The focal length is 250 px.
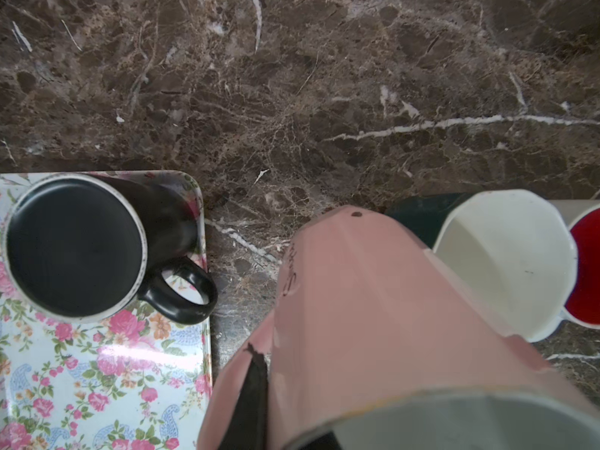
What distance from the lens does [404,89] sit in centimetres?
24.5

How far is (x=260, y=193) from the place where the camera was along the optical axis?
23.7cm

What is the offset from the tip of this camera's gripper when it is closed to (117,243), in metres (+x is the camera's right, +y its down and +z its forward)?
(-0.094, -0.040, 0.039)

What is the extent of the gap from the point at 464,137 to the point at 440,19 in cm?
10.5

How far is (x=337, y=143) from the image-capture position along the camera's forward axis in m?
0.242

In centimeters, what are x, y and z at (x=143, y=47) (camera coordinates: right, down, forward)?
(-14.1, -14.9, 21.3)

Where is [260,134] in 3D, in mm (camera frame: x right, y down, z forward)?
(-38, -79, 232)

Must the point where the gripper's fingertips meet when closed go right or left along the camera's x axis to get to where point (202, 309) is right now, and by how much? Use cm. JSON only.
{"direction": "left", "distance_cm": 5.8}

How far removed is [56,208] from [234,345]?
18.1 cm

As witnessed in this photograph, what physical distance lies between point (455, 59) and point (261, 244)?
24.6 cm

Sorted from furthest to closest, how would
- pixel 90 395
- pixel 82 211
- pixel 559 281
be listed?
pixel 90 395, pixel 559 281, pixel 82 211

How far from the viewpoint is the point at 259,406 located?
66mm

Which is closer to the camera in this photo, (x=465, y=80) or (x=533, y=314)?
(x=533, y=314)

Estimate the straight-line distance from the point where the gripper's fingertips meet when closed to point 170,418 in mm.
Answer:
230

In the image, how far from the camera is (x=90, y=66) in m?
0.209

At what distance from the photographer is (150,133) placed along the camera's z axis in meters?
0.220

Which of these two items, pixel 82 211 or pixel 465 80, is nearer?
pixel 82 211

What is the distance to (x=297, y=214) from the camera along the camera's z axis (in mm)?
243

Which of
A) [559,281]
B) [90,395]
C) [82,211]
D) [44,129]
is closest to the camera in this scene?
[82,211]

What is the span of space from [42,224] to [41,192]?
1.7 cm

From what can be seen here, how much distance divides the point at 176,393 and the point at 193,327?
2.54 inches

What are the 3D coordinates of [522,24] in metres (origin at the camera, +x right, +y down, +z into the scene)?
(0.208, -0.177, 0.253)

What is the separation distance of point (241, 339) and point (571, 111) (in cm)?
38.5

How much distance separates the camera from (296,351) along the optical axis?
0.210 feet

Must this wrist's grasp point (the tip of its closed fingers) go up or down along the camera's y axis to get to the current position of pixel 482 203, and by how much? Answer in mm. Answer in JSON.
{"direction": "up", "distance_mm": 60}

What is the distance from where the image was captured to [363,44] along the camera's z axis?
23.7cm

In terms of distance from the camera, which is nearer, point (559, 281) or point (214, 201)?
point (559, 281)
